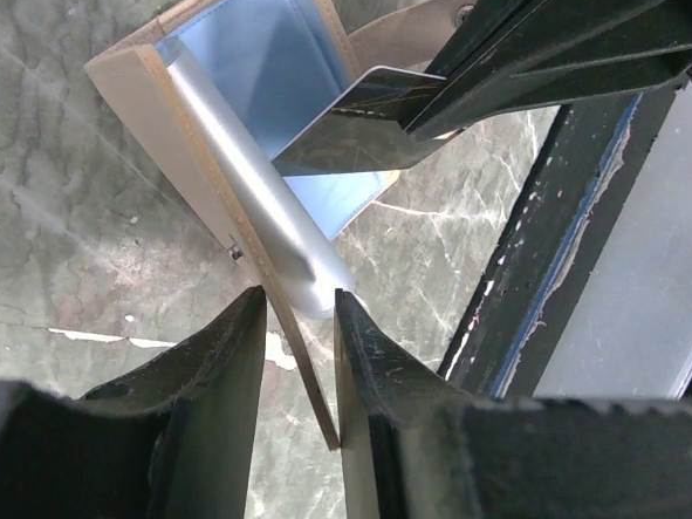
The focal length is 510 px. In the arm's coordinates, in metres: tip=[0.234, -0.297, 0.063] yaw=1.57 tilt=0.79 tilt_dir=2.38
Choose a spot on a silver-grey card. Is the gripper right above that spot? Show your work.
Silver-grey card: pixel (351, 121)
Where the gripper would land: (282, 287)
Error right in the picture ≈ 0.020 m
Error up in the picture ≈ 0.050 m
Picture right, in the arm's axes = (cos(yaw), sin(yaw)) = (cos(1.57), sin(1.57)) = (0.001, 1.000)
Picture up, in the arm's axes = (-sin(yaw), cos(yaw)) = (-1.000, 0.001)
Move = error right × picture right + error up × picture up = 0.020 × (0.001, 1.000) + 0.050 × (-1.000, 0.001) = (-0.050, 0.020) m
Target = tip + move = (0.234, -0.297) + (-0.050, 0.020) = (0.184, -0.277) m
Length of the move = √((-0.050)² + 0.020²) = 0.054 m
Lined up (within 0.02 m)? 0.054 ≥ 0.02, so no
